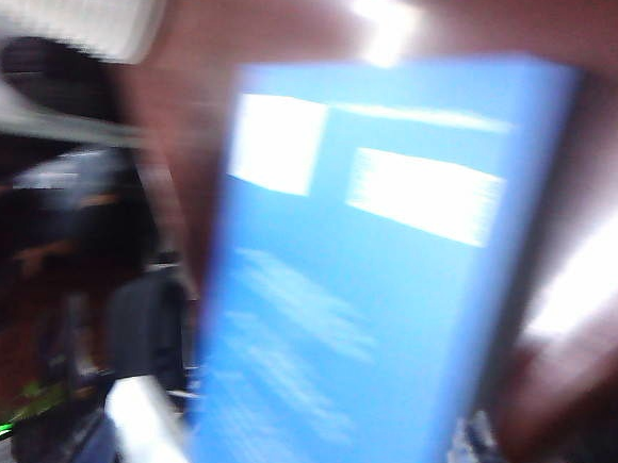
The planar move that aligns the end effector with the blue book located at (x=373, y=304) is 25 mm right and 0 mm up.
The approach-axis offset between the TCP and the blue book located at (x=373, y=304) is 54 mm.
